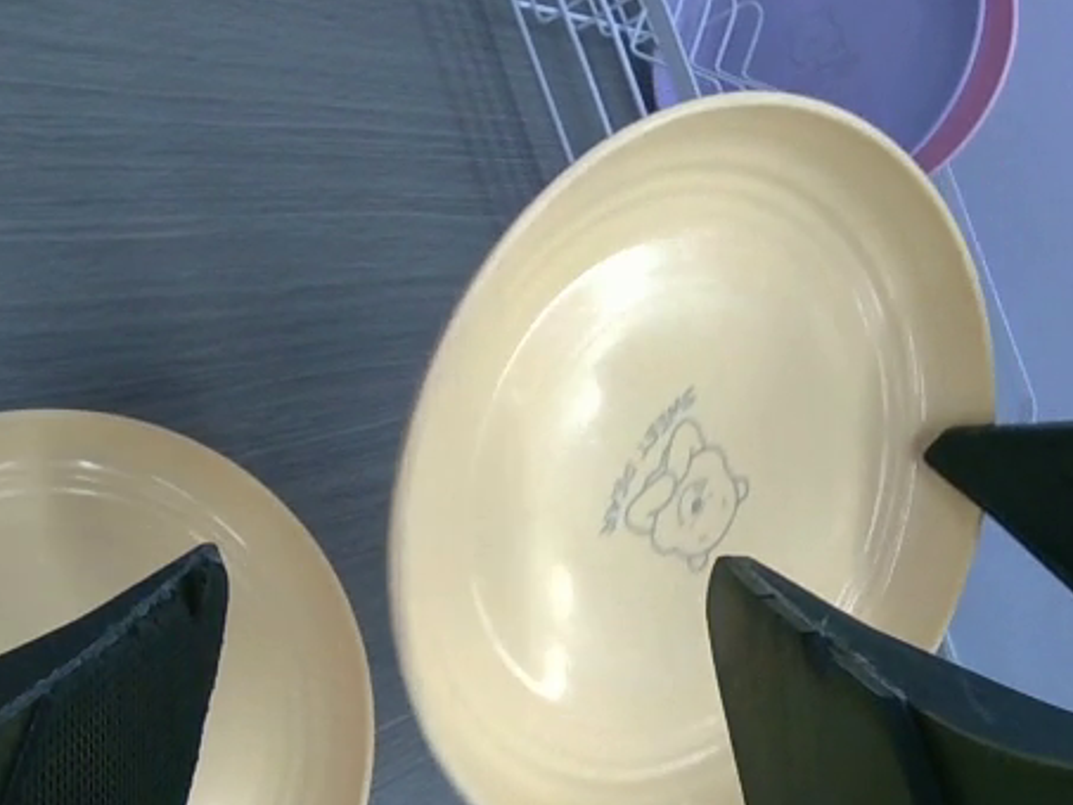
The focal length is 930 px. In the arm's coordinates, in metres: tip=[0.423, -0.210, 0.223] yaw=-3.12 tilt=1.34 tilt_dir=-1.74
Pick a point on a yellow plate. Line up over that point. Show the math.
Yellow plate: pixel (707, 356)
Going straight down, the gripper lands at: (75, 706)
Gap right in the picture ≈ 0.092 m
Gap up in the picture ≈ 0.078 m
Picture right, in the arm's axes = (cos(yaw), sin(yaw)) = (cos(-3.12), sin(-3.12)) = (-1.000, -0.022)
Picture up, in the arm's axes = (-sin(yaw), cos(yaw)) = (0.022, -1.000)
Move = gap right × picture right + gap up × picture up = 0.092 × (-1.000, -0.022) + 0.078 × (0.022, -1.000) = (-0.090, -0.080) m
New position = tip + move = (0.423, -0.210) + (-0.090, -0.080) = (0.333, -0.290) m
Distance to move = √((-0.090)² + (-0.080)²) = 0.120 m
Lined up before moving (within 0.02 m)? 0.120 ≥ 0.02, so no
